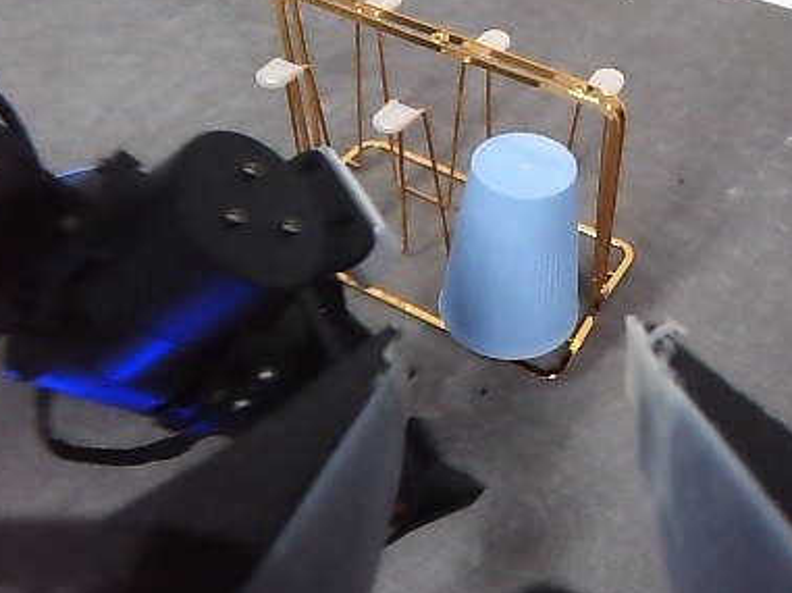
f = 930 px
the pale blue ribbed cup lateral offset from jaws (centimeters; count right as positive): -1.3
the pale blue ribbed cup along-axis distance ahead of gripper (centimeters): 33.1
